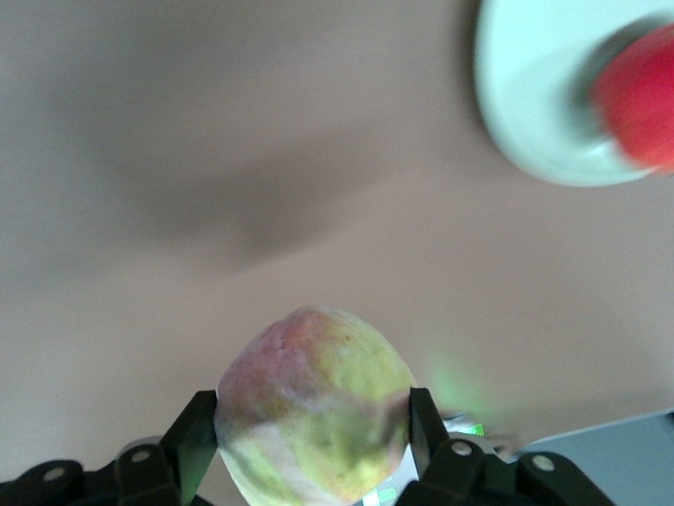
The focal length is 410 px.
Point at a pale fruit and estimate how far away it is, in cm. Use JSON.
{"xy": [314, 412], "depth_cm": 11.5}
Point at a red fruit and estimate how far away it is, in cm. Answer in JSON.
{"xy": [640, 99], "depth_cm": 22.5}
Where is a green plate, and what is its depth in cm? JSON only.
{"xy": [537, 96], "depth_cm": 25.7}
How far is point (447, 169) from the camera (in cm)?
29.6
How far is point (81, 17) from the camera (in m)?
0.204
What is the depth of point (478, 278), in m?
0.386
